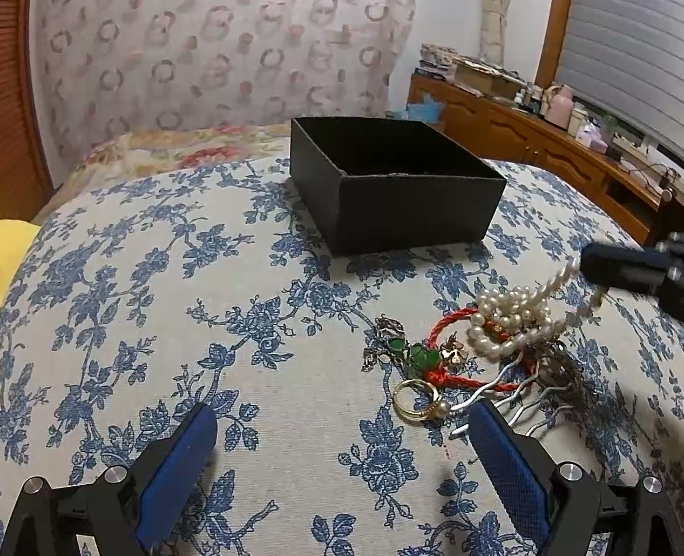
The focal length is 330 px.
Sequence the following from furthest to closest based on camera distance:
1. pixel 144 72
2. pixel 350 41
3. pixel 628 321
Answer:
pixel 350 41 > pixel 144 72 > pixel 628 321

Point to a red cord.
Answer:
(446, 379)

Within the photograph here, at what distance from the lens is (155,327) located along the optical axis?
0.157 m

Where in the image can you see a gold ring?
(414,402)

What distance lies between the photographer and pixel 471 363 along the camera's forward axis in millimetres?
161

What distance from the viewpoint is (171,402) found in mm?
127

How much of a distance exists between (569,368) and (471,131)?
1.833m

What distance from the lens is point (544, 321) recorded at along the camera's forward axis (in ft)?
0.563

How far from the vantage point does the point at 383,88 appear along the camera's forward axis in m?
1.993

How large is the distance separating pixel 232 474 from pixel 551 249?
0.300 m

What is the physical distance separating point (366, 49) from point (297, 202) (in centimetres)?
209.4

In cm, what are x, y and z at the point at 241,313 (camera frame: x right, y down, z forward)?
(-5.4, 1.8, 17.1)

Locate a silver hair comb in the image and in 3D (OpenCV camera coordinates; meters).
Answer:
[530, 396], at (0.100, 0.060, 0.148)

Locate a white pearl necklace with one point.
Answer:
[512,323]

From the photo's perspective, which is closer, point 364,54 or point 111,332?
point 111,332

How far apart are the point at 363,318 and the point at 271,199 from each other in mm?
140

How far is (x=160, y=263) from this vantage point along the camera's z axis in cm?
19.3

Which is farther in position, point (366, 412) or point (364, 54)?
point (364, 54)

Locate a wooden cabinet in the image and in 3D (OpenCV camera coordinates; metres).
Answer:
(559, 144), at (0.959, -0.624, 1.167)

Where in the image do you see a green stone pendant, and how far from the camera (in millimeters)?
(416, 355), 153 millimeters

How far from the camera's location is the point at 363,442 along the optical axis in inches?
4.93

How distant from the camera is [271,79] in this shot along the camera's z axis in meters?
1.757

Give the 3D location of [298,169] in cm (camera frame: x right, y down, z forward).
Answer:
(-3.5, -8.9, 25.9)
